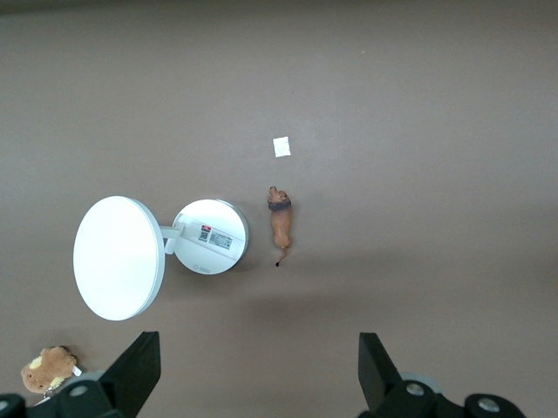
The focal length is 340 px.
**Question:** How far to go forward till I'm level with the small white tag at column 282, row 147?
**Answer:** I'd say 38.8 centimetres.

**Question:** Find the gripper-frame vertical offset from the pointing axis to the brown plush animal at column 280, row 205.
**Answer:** It's 4.6 centimetres up in the gripper's frame.

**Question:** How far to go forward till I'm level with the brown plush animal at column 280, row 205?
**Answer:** I'd say 31.4 centimetres.

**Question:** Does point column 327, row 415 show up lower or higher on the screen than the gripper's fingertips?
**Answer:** Point column 327, row 415 is lower in the image.

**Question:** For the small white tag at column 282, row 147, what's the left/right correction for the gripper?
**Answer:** Maybe 1.0 centimetres right.

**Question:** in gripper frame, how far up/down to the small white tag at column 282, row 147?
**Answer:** It's 13.3 centimetres up in the gripper's frame.

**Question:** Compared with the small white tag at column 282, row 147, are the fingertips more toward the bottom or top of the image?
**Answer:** The fingertips are nearer the bottom of the image than the small white tag at column 282, row 147.

